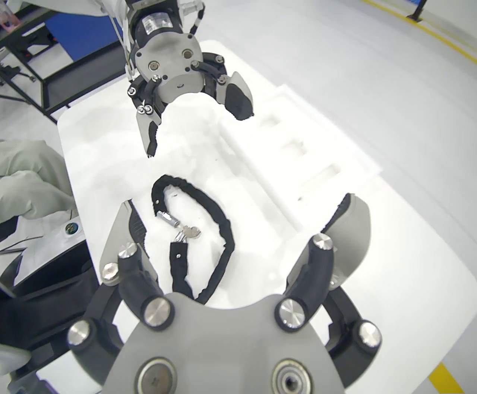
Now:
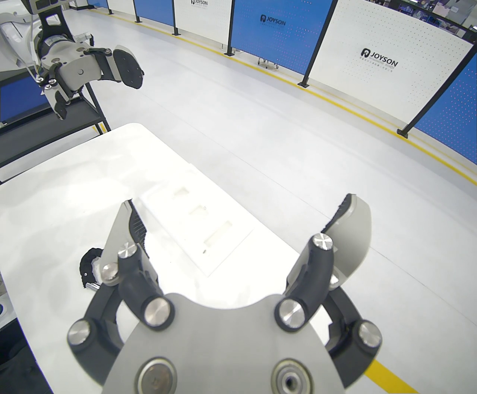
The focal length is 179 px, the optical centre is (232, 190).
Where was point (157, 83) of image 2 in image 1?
[228, 15]
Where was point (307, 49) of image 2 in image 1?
out of view
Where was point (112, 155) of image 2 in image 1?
hidden
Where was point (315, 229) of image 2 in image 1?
[409, 206]
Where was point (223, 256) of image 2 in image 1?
[325, 210]
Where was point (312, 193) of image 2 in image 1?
[413, 160]
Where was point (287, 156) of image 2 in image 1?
[384, 109]
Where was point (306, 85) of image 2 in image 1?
[418, 19]
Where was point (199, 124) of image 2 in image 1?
[274, 62]
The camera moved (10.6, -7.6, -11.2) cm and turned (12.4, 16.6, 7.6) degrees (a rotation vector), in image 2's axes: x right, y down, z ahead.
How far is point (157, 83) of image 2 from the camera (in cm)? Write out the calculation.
Same point in image 1: (228, 15)
Lens distortion: too large to triangulate
Estimated depth ≈ 208.2 cm
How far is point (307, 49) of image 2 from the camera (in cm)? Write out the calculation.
Same point in image 1: out of view, so can't triangulate
Estimated depth ≈ 214.0 cm
